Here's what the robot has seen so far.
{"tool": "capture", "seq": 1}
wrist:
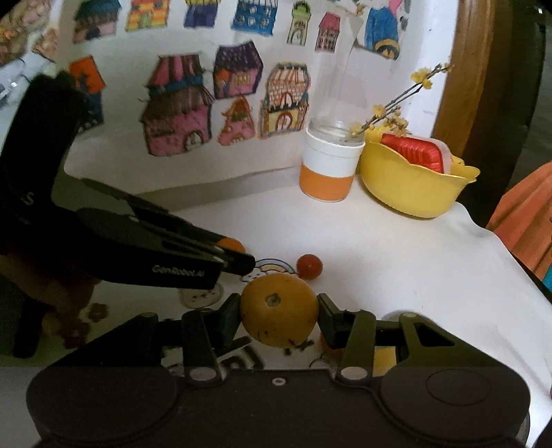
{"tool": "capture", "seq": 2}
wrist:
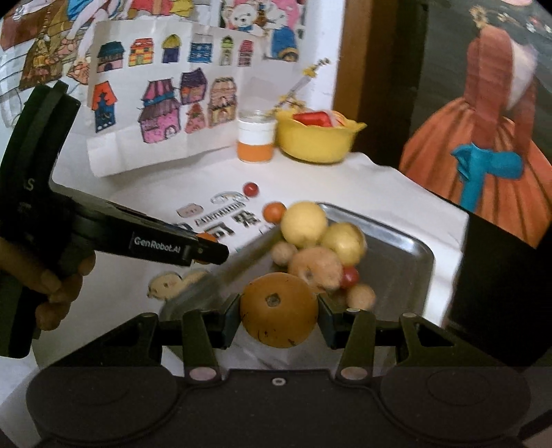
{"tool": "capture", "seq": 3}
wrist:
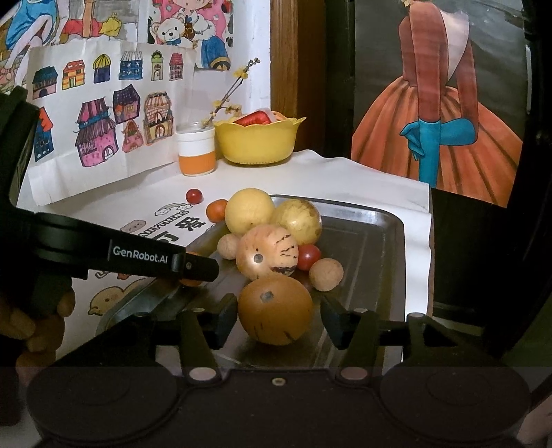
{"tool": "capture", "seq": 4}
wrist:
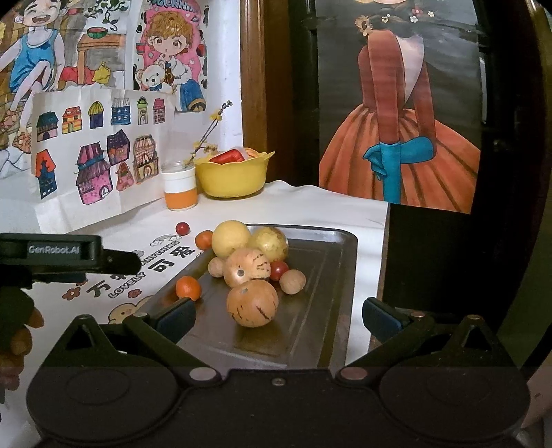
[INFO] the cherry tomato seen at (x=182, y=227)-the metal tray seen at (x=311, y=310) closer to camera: The metal tray
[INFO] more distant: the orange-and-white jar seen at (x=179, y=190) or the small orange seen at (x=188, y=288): The orange-and-white jar
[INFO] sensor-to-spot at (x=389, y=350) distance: 6 cm
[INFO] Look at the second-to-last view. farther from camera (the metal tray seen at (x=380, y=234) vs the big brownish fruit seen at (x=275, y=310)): The metal tray
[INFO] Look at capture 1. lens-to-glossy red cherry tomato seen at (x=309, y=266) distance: 24 cm
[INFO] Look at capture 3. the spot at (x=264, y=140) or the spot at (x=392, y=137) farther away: The spot at (x=392, y=137)
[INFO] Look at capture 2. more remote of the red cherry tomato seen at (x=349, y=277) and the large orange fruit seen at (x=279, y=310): The red cherry tomato
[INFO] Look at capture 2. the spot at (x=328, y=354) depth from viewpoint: 20 cm
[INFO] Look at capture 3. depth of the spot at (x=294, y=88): 58 cm
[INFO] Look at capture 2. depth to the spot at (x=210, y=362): 6 cm
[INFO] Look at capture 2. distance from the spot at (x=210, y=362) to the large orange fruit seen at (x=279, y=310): 6 cm
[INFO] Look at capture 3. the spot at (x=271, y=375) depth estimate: 6 cm
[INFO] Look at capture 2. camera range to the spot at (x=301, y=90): 61 cm
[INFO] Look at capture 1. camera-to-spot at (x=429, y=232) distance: 34 cm
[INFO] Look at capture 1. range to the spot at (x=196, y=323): 8 cm
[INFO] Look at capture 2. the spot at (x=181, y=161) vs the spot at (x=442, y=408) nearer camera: The spot at (x=442, y=408)
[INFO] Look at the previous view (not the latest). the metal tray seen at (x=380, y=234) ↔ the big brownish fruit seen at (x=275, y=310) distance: 20 cm
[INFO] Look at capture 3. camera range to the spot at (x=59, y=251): 8 cm
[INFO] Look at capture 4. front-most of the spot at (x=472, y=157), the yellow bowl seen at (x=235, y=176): The yellow bowl seen at (x=235, y=176)
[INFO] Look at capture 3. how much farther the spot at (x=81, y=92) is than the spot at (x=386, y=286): 6 cm
